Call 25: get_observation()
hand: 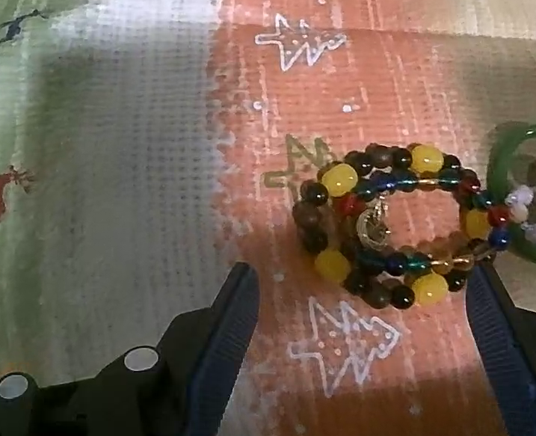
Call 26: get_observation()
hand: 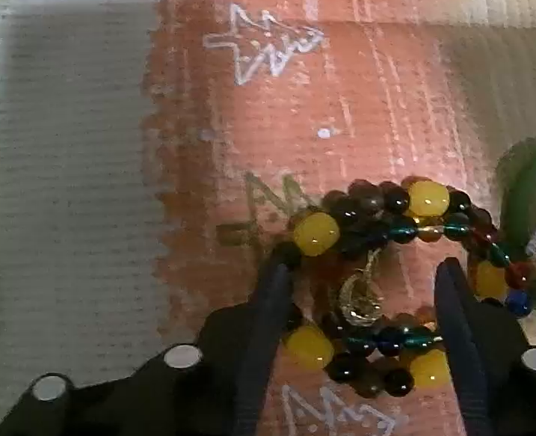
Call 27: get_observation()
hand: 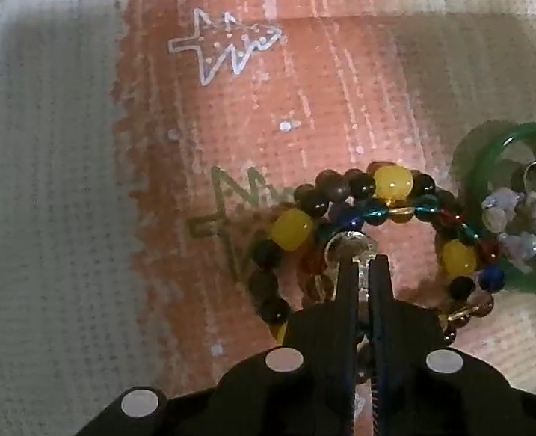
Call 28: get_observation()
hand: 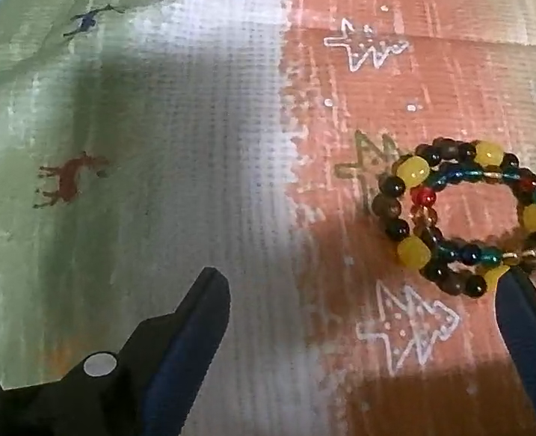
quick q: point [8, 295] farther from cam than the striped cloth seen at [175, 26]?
nope
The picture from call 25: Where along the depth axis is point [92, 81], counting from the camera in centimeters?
approx. 19.3 centimeters
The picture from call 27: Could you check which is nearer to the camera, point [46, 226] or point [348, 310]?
point [348, 310]
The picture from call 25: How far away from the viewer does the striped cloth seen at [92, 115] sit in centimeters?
approx. 18.9 centimeters
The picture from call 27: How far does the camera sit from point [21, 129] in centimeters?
approx. 15.2 centimeters
